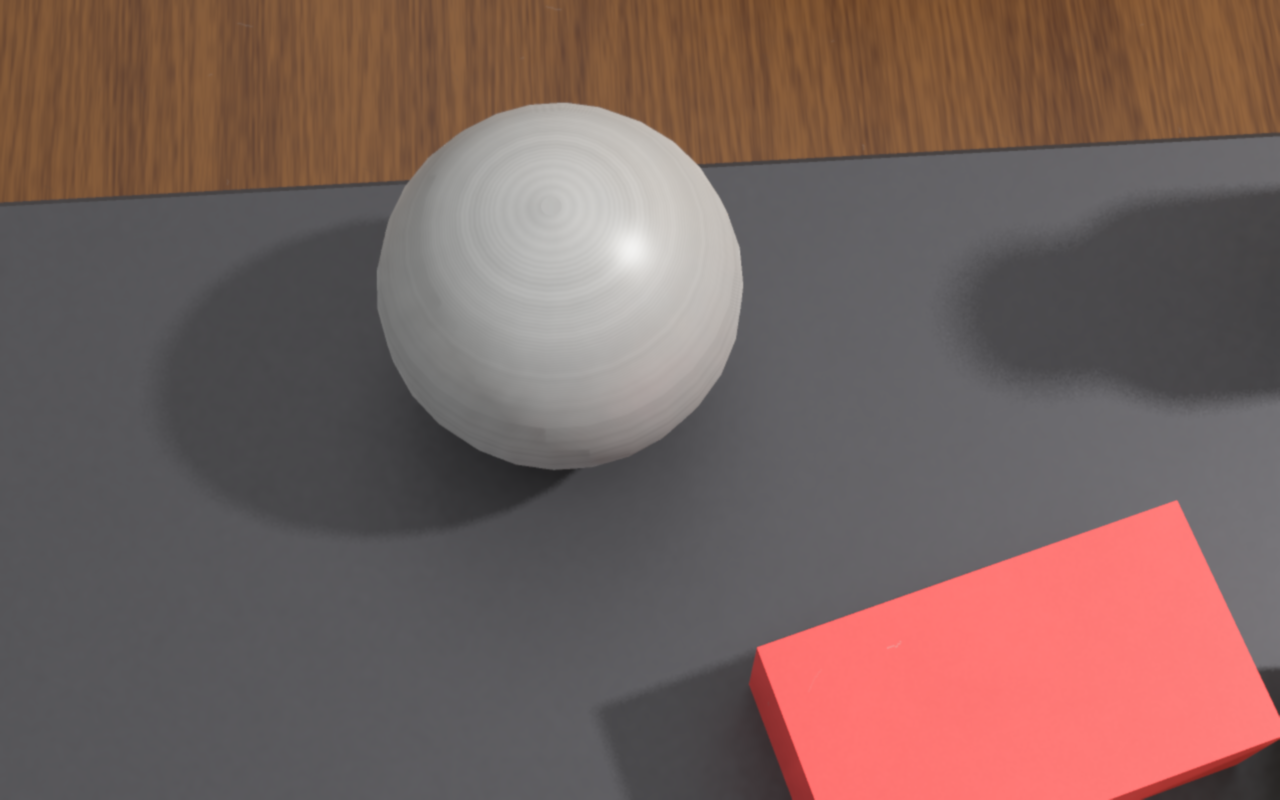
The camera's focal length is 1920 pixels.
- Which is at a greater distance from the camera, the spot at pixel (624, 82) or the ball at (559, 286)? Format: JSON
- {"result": "spot at pixel (624, 82)"}
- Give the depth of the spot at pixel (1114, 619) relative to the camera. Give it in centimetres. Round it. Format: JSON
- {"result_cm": 33}
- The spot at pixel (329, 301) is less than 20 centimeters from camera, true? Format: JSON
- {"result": false}
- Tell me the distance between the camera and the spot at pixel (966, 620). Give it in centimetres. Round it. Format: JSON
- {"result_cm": 33}
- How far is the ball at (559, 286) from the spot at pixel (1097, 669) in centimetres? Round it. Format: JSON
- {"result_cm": 11}
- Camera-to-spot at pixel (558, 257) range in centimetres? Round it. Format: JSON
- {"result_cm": 32}
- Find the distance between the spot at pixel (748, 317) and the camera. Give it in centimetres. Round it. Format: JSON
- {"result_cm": 39}
